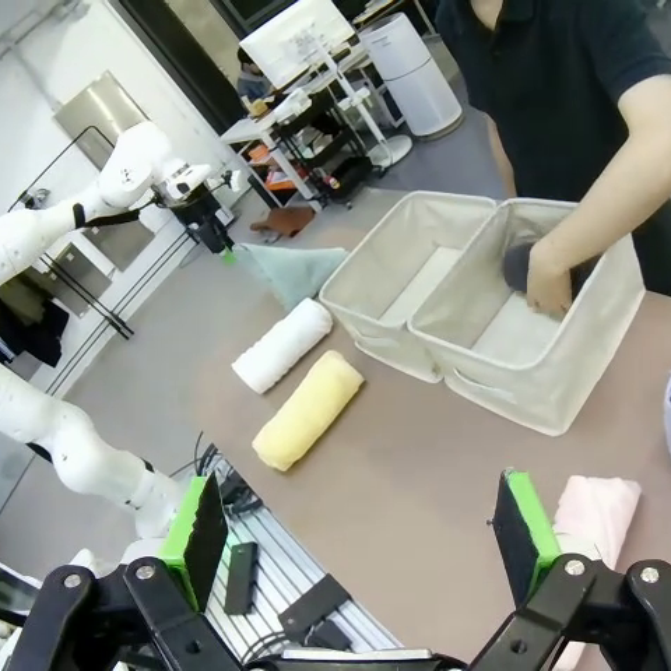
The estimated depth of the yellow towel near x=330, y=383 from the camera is 82.8 cm.
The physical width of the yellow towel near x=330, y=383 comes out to 7.6 cm.
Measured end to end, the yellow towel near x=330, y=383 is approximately 21.0 cm.
